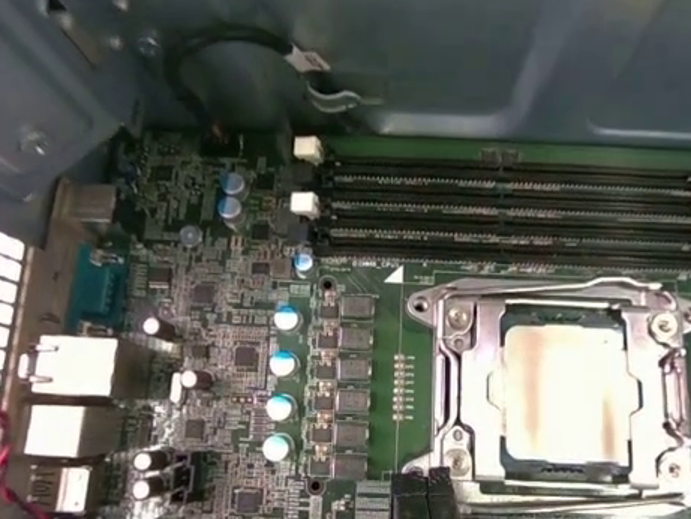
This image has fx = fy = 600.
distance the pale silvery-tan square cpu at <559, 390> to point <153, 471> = 130 millimeters.
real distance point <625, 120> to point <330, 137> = 105 millimeters.
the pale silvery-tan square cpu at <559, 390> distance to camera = 186 millimeters.
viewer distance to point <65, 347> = 177 millimeters.
